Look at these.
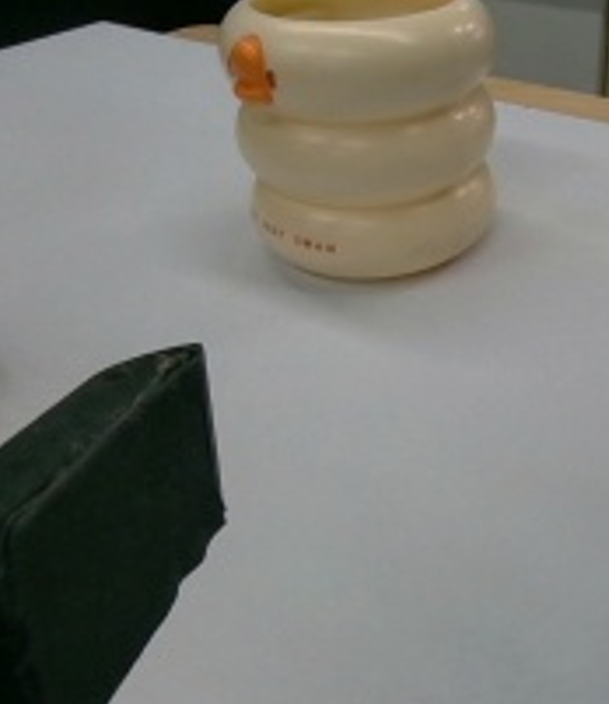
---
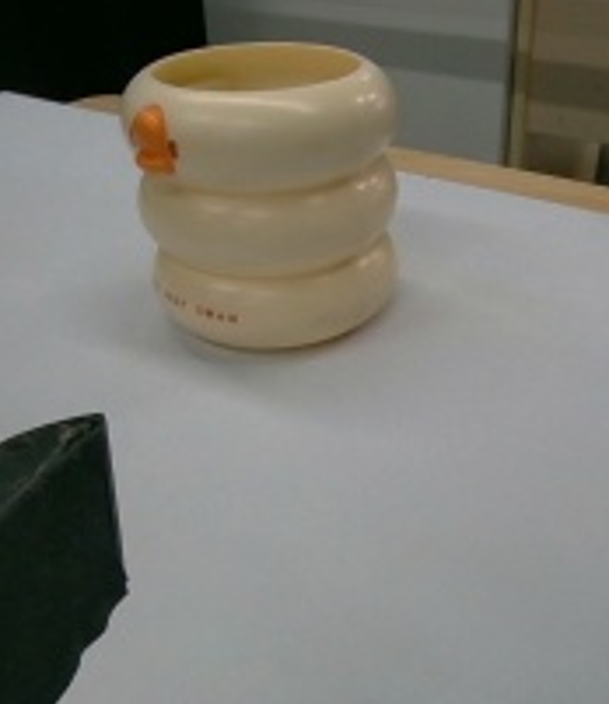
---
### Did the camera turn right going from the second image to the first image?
no

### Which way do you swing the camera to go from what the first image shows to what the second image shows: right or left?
right

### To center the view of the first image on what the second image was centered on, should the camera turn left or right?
right

